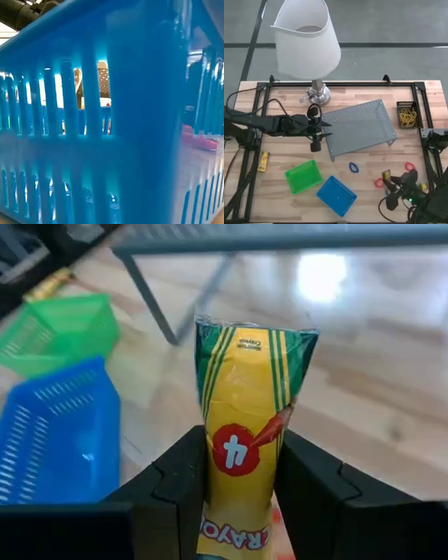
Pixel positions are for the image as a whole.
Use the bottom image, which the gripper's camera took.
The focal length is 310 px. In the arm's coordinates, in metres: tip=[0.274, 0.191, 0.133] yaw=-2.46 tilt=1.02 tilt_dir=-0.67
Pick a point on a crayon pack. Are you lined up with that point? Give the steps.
Crayon pack: at (250, 419)
Spot straight below the gripper: (243, 441)
Gap right in the image ≈ 0.009 m
Gap up in the image ≈ -0.008 m (measured parallel to the ground, though from here the point appears above the landing spot)
Image right, in the arm's axes = (cos(yaw), sin(yaw)) = (cos(-2.46), sin(-2.46)) = (-0.777, -0.630)
Image up, in the arm's axes = (-sin(yaw), cos(yaw)) = (0.630, -0.777)
Move = gap right · image right + gap up · image up = 0.009 · (-0.777, -0.630) + (-0.008) · (0.630, -0.777) = (-0.012, 0.001) m
Target = tip + move = (0.274, 0.191) + (-0.012, 0.001) = (0.262, 0.192) m
Distance to move = √((-0.012)² + 0.001²) = 0.012 m
Lined up (within 0.02 m)? 0.012 < 0.02, so yes
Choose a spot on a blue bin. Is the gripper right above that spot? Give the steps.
Blue bin: at (58, 443)
Spot straight below the gripper: (243, 441)
Gap right in the image ≈ -0.239 m
Gap up in the image ≈ 0.099 m
Image right, in the arm's axes = (cos(yaw), sin(yaw)) = (cos(-2.46), sin(-2.46)) = (-0.777, -0.630)
Image up, in the arm's axes = (-sin(yaw), cos(yaw)) = (0.630, -0.777)
Move = gap right · image right + gap up · image up = -0.239 · (-0.777, -0.630) + 0.099 · (0.630, -0.777) = (0.248, 0.074) m
Target = tip + move = (0.274, 0.191) + (0.248, 0.074) = (0.522, 0.265) m
Distance to move = √(0.248² + 0.074²) = 0.259 m
Lined up (within 0.02 m)? 0.259 ≥ 0.02, so no
